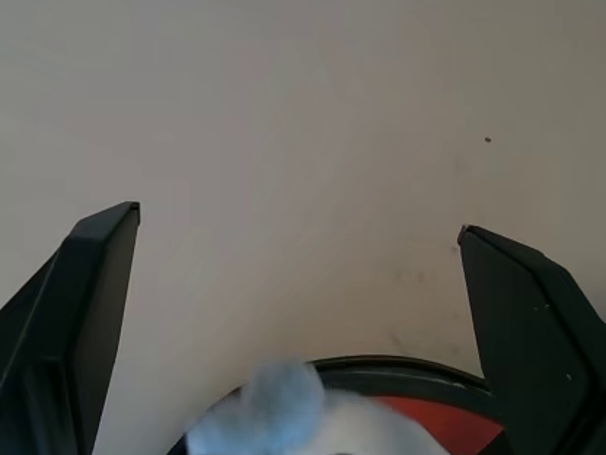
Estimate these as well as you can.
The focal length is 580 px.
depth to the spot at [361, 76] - 39.8 centimetres.
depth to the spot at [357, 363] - 25.7 centimetres.
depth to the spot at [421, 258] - 30.1 centimetres.
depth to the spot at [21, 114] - 33.7 centimetres.
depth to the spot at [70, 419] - 8.1 centimetres.
